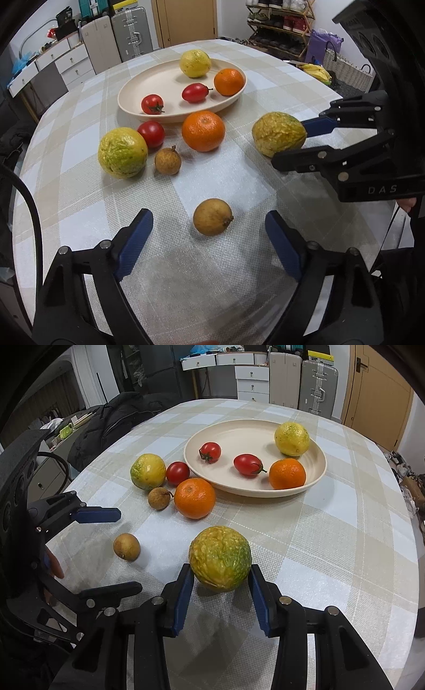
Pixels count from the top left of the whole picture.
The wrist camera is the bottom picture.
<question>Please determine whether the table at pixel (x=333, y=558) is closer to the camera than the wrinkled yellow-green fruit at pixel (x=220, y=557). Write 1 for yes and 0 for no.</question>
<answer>0</answer>
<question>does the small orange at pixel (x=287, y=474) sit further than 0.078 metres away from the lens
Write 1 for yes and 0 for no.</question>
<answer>1</answer>
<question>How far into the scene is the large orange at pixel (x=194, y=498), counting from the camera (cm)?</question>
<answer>15.2 centimetres.</answer>
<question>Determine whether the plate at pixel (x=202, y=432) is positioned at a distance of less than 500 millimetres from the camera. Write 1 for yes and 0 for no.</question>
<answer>1</answer>
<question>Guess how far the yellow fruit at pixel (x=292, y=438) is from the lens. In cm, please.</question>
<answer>18.9 centimetres.</answer>
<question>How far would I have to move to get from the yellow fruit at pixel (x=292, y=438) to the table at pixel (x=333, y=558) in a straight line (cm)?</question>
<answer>16.2 centimetres.</answer>
